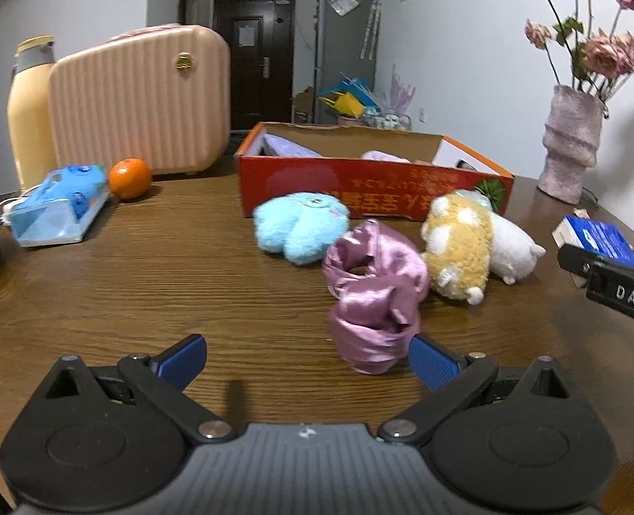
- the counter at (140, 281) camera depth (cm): 23.7
